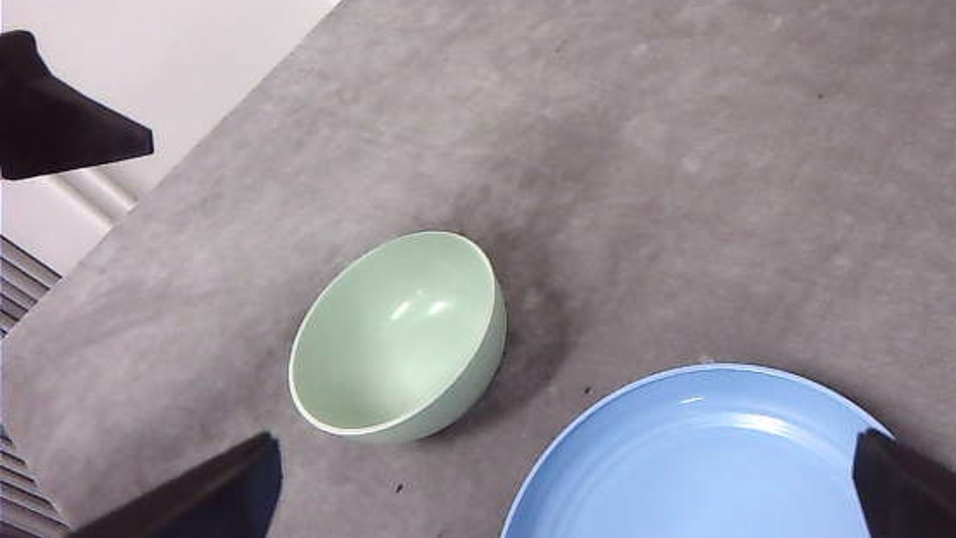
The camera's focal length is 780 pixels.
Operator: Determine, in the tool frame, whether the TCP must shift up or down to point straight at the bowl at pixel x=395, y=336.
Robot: down
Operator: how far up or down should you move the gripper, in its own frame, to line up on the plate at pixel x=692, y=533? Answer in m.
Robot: 0.174 down
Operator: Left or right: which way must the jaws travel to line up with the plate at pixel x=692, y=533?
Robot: right
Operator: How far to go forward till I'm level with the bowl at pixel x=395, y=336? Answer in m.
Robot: 0.368
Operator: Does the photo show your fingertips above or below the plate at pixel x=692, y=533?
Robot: above
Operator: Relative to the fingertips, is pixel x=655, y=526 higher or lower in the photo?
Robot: lower
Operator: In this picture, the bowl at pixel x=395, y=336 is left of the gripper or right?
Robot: left
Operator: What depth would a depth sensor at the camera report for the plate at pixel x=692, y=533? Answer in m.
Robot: 0.363
